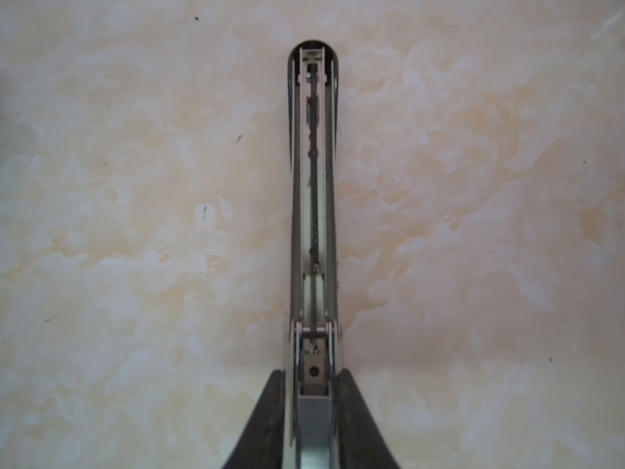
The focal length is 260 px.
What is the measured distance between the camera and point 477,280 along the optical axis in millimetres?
145

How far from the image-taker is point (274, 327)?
5.53 inches

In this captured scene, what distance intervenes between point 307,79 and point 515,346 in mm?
171

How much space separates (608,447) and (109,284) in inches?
10.58

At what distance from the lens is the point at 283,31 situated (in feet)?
0.58

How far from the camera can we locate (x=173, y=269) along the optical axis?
147 mm

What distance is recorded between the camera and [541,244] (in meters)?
0.15

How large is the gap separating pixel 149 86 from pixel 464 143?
203mm

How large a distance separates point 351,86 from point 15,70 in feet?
0.74

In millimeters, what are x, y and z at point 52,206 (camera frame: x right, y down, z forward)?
(-156, -16, 154)

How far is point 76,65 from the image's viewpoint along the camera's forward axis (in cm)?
17.4

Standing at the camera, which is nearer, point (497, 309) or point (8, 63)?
point (497, 309)

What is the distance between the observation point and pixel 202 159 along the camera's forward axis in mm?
160

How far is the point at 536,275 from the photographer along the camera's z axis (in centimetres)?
14.6

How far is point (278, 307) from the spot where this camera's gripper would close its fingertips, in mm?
53

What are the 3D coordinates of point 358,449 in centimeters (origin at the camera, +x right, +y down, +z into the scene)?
(1.0, 4.6, 6.1)

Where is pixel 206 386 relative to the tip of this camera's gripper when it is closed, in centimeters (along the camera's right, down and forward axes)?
(-5.3, 2.3, 4.1)

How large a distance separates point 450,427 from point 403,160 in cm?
13.6

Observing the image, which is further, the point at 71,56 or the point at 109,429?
the point at 71,56

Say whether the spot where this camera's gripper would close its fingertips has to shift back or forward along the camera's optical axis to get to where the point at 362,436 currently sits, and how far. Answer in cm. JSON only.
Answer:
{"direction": "back", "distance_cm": 3.0}

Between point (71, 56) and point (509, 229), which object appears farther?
point (71, 56)

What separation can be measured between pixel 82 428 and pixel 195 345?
0.219ft

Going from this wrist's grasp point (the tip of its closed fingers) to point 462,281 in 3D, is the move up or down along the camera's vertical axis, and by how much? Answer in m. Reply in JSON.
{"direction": "up", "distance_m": 0.027}

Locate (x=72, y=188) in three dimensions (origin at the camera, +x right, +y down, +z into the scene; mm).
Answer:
(-146, -26, 157)

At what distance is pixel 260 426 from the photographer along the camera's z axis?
0.07 m
